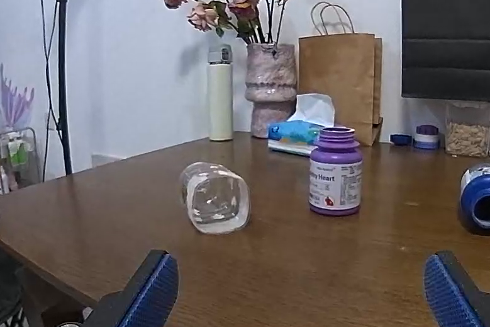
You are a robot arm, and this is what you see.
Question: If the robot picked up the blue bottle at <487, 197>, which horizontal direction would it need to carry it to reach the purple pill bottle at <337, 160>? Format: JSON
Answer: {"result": "left"}

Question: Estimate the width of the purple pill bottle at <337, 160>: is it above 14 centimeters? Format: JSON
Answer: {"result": false}

